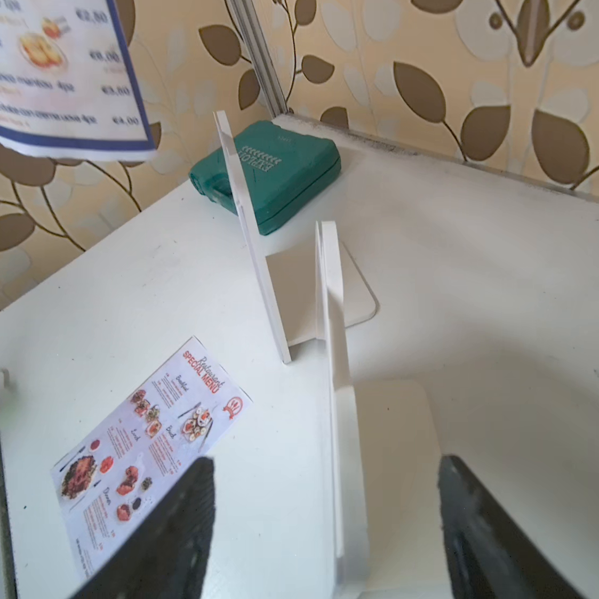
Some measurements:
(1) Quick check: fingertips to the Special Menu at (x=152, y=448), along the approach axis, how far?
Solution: 8.2 inches
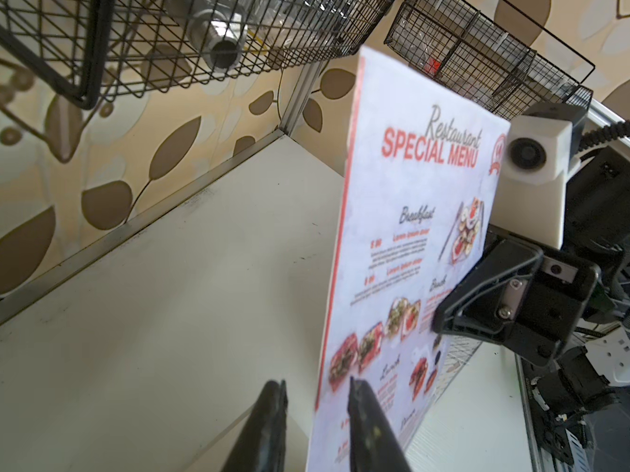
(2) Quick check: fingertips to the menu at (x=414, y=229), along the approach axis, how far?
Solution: 1.7 inches
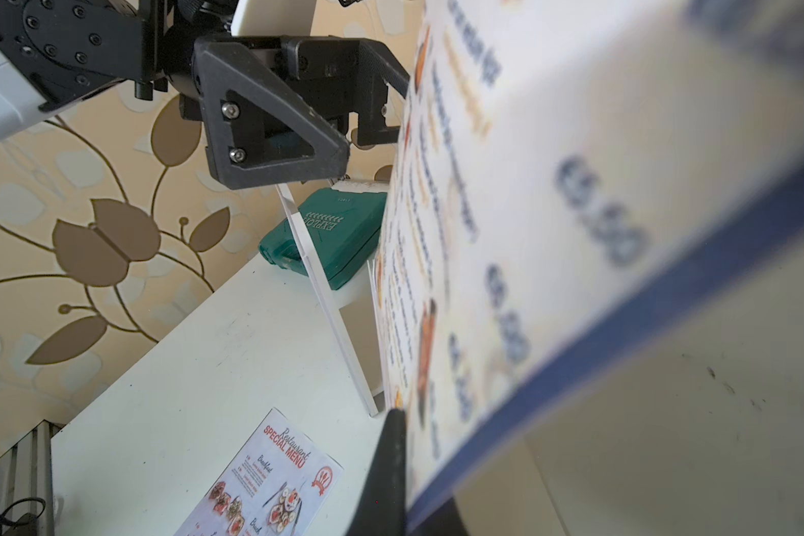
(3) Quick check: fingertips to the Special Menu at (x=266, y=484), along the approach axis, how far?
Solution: 6.0 inches
